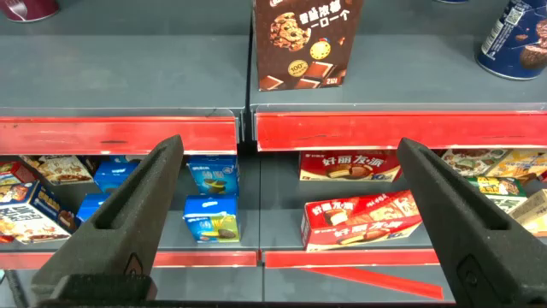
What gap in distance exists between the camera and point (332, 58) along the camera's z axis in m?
0.257

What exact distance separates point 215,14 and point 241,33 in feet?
0.200

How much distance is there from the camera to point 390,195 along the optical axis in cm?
56.4

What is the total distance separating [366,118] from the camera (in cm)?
27.3

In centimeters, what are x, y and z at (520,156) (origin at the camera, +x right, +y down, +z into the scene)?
(50.0, 1.0, 56.2)

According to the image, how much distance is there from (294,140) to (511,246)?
8.26 inches

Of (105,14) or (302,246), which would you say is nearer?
(105,14)

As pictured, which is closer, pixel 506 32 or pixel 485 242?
pixel 485 242

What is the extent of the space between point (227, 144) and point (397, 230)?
45.1 cm

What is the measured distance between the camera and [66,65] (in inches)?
11.69

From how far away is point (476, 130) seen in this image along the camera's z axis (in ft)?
0.919

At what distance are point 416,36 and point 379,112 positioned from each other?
5.90 inches

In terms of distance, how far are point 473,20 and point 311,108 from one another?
285 millimetres

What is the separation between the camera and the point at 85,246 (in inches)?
2.72

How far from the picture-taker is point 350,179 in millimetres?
661

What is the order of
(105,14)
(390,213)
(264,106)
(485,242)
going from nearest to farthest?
1. (485,242)
2. (264,106)
3. (105,14)
4. (390,213)

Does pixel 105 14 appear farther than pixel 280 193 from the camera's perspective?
No

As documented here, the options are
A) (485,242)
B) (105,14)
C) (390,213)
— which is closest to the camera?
(485,242)

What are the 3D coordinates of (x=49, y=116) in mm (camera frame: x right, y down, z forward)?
(-200, -32, 250)

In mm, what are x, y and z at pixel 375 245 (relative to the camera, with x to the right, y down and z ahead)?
(215, 196, 583)

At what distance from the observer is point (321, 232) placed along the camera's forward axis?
51.8 centimetres

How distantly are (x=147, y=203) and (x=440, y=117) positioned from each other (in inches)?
11.18

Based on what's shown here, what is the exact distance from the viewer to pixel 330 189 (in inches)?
25.65
